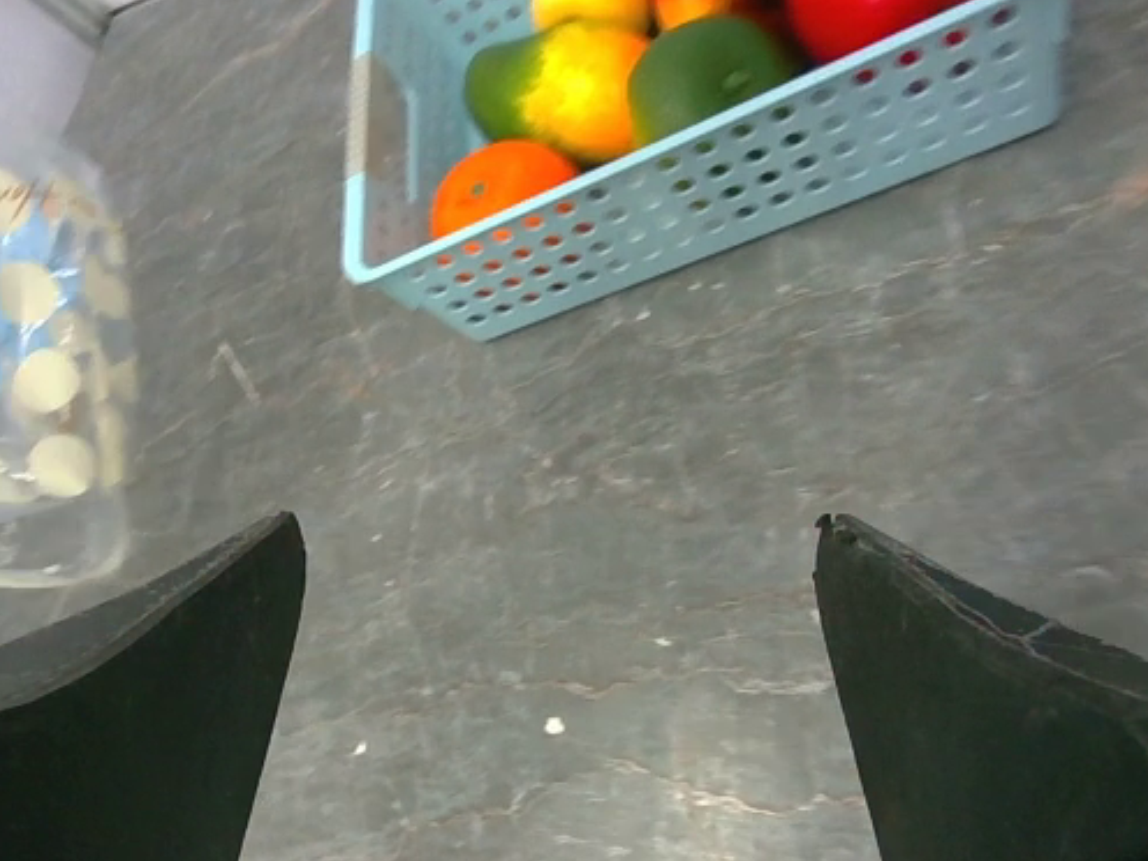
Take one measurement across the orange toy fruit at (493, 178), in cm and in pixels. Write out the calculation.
True size ≈ 6.0 cm
Endpoints: (434, 205), (555, 151)
Apparent size = √((555 - 434)² + (205 - 151)²) = 133 px
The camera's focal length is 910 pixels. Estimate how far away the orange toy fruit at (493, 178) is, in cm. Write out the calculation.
Depth = focal length × true size / apparent size = 910 × 6.0 / 133 = 41.1 cm
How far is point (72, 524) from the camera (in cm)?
42.8
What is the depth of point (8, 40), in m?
0.860
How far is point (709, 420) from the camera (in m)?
0.368
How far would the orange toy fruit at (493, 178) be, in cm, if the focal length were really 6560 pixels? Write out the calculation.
Depth = focal length × true size / apparent size = 6560 × 6.0 / 133 = 295.9 cm
